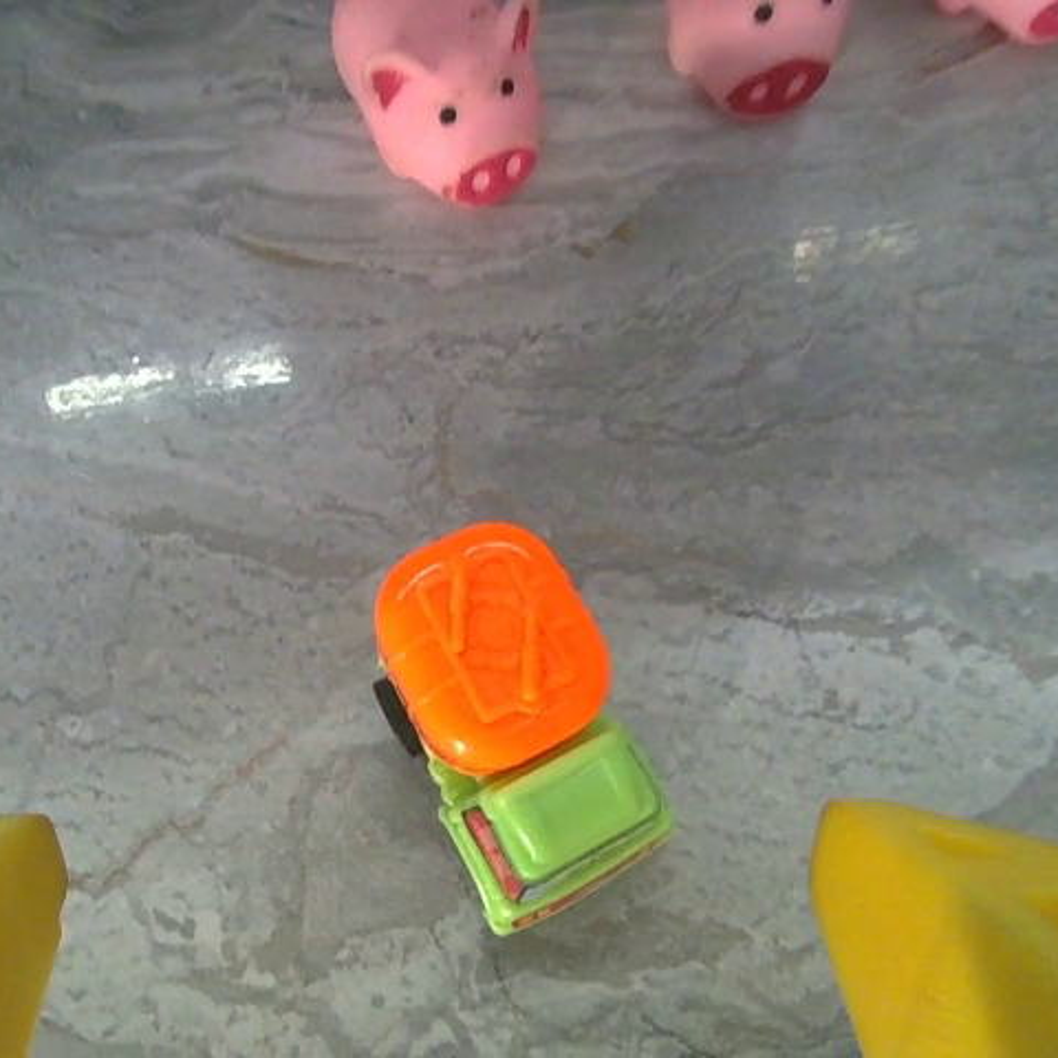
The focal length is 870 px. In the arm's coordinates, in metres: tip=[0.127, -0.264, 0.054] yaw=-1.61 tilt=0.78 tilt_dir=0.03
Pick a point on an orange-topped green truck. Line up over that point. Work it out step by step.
Orange-topped green truck: pixel (516, 717)
Spot straight below the gripper: (441, 849)
Error right in the picture ≈ 0.010 m
Error up in the picture ≈ 0.015 m
Picture right, in the arm's axes = (cos(yaw), sin(yaw)) = (cos(-1.61), sin(-1.61)) = (-0.039, -0.999)
Picture up, in the arm's axes = (-sin(yaw), cos(yaw)) = (0.999, -0.039)
Move = error right · picture right + error up · picture up = 0.010 · (-0.039, -0.999) + 0.015 · (0.999, -0.039) = (0.015, -0.011) m
New position = tip + move = (0.127, -0.264) + (0.015, -0.011) = (0.142, -0.275) m
Length of the move = √(0.015² + (-0.011)²) = 0.019 m
Lined up to begin with (within 0.02 m)? 0.019 < 0.02, so yes
